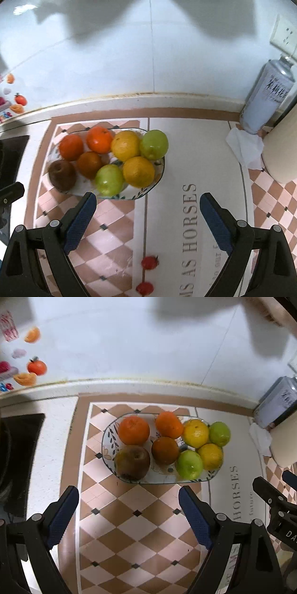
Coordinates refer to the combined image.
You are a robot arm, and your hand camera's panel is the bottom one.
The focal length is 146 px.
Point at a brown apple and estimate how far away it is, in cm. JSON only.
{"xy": [132, 463], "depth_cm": 24.1}
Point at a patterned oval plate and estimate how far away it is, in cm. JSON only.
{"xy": [109, 433], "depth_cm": 31.0}
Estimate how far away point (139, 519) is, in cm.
26.5
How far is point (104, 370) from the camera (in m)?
0.325
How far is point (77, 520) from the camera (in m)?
0.260
